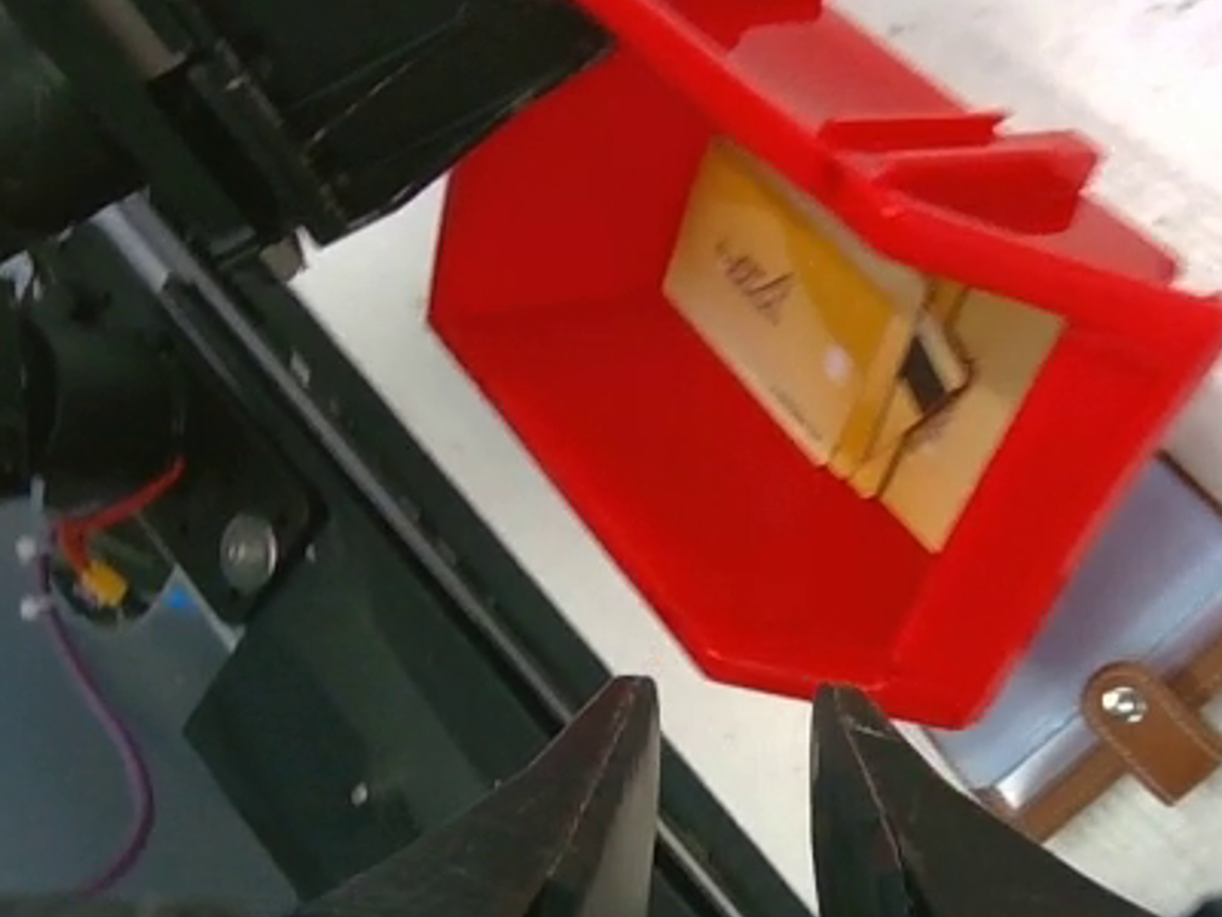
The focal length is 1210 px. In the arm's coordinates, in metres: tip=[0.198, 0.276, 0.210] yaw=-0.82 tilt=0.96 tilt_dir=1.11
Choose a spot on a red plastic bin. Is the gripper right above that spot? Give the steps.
Red plastic bin: at (783, 576)
Where the gripper would land: (984, 647)
Gap right in the picture ~ -0.051 m
Gap up in the picture ~ 0.015 m
Picture right, in the arm's axes = (cos(yaw), sin(yaw)) = (cos(-0.82), sin(-0.82)) = (0.682, -0.731)
Picture up, in the arm's axes = (-sin(yaw), cos(yaw)) = (0.731, 0.682)
Move = gap right * picture right + gap up * picture up = -0.051 * (0.682, -0.731) + 0.015 * (0.731, 0.682) = (-0.024, 0.048) m
New position = tip + move = (0.198, 0.276) + (-0.024, 0.048) = (0.174, 0.324) m
Distance to move = sqrt((-0.024)**2 + 0.048**2) = 0.054 m
Lined up (within 0.02 m)? 0.054 >= 0.02, so no
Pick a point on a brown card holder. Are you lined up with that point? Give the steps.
Brown card holder: at (1150, 729)
Where the gripper would land: (984, 647)
Gap right in the picture ~ 0.026 m
Gap up in the picture ~ -0.022 m
Picture right, in the arm's axes = (cos(yaw), sin(yaw)) = (cos(-0.82), sin(-0.82)) = (0.682, -0.731)
Picture up, in the arm's axes = (-sin(yaw), cos(yaw)) = (0.731, 0.682)
Move = gap right * picture right + gap up * picture up = 0.026 * (0.682, -0.731) + (-0.022) * (0.731, 0.682) = (0.002, -0.034) m
New position = tip + move = (0.198, 0.276) + (0.002, -0.034) = (0.200, 0.242) m
Distance to move = sqrt(0.002**2 + (-0.034)**2) = 0.034 m
Lined up (within 0.02 m)? 0.034 >= 0.02, so no
